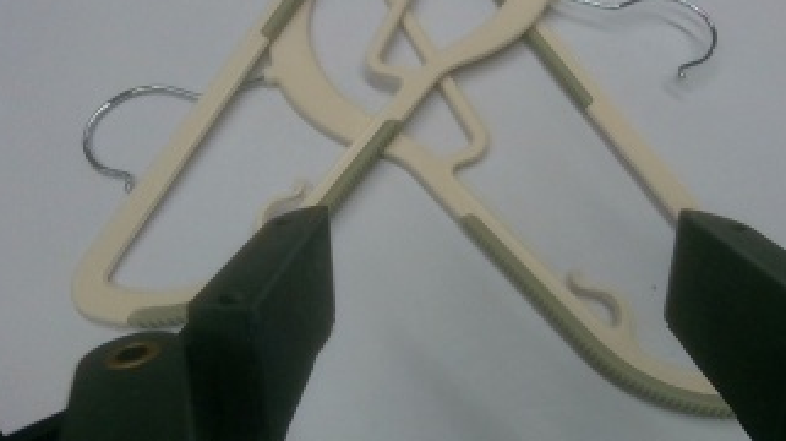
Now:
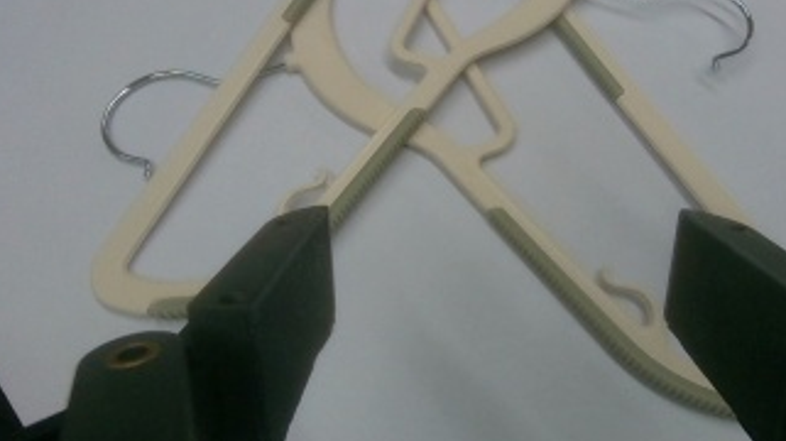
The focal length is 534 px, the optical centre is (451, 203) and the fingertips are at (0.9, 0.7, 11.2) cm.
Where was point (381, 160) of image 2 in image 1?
[357, 170]
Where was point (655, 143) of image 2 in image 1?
[623, 150]
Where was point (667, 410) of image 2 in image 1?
[640, 410]
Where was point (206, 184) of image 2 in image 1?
[186, 196]
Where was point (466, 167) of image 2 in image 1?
[440, 176]
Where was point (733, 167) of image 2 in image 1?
[699, 173]
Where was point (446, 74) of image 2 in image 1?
[421, 86]
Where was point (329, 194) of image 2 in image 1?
[306, 204]
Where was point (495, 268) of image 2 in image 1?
[469, 273]
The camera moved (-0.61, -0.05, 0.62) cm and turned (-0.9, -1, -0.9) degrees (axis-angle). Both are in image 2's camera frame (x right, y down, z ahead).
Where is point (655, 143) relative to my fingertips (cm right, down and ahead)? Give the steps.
In image 1: (623, 150)
Lens distortion: small
With the camera's turn undone = (623, 150) rotated by (0.9, 1, 0.9) degrees = (635, 144)
Disparity in x = 635 − 655 = -20 px
Pixels from centre = 635 − 451 = 184 px
Depth = (focal length × move right − pixels from centre × move ahead) / disparity = (534 × (-0.61) − 184 × 0.62) / (-20) = (-325.74 − 114.08) / (-20) = -439.82 / (-20) = 22.0 cm
Right of the camera = (x − centre x) × depth / focal length = (655 − 451) × 22.0 / 534 = 8.4 cm
Down from the camera = (y − centre y) × depth / focal length = (143 − 203) × 22.0 / 534 = -2.5 cm
From the fingertips = (right, down, depth) − fingertips = (8.4, -2.5, 22.0) − (0.9, 0.7, 11.2) = (7.5, -3.2, 10.8) cm
Would the fingertips close on that exact spot? no
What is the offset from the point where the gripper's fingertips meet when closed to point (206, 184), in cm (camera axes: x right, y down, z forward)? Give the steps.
In image 1: (186, 196)
Lens distortion: small
With the camera's turn undone = (186, 196) rotated by (0.9, 1, 0.9) degrees = (198, 184)
Disparity in x = 198 − 206 = -8 px, too small to triangulate
Depth ≈ 20.4 cm
Right of the camera = (x − centre x) × depth / focal length = (206 − 451) × 20.4 / 534 = -9.4 cm
Down from the camera = (y − centre y) × depth / focal length = (184 − 203) × 20.4 / 534 = -0.7 cm
From the fingertips = (right, down, depth) − fingertips = (-9.4, -0.7, 20.4) − (0.9, 0.7, 11.2) = (-10.3, -1.4, 9.2) cm
Would the fingertips close on that exact spot? no
